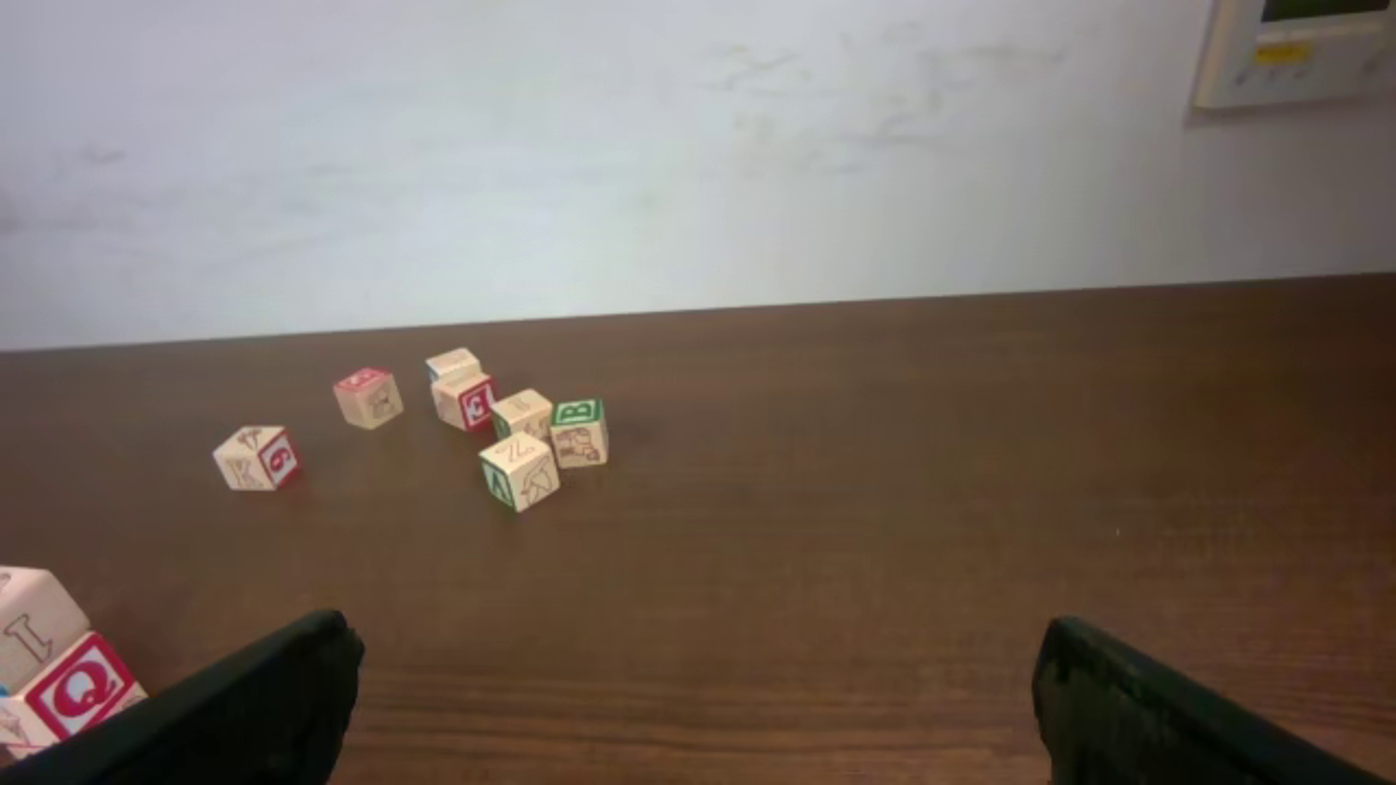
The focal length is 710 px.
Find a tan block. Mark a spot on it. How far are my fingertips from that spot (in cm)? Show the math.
Where the fingertips would meet: at (690, 650), depth ≈ 9.5 cm
Tan block: at (520, 467), depth ≈ 39.1 cm
Ahead = object depth − fingertip depth = 39.1 − 9.5 = 29.6 cm
Right of the fingertips ≈ -9.4 cm
Down from the fingertips ≈ 0.8 cm
Total distance = √(ahead² + right² + down²) = √(29.6² + (-9.4)² + 0.8²) = 31.1 cm
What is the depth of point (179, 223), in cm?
62.0
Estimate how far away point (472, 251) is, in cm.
61.8
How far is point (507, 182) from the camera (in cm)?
58.4
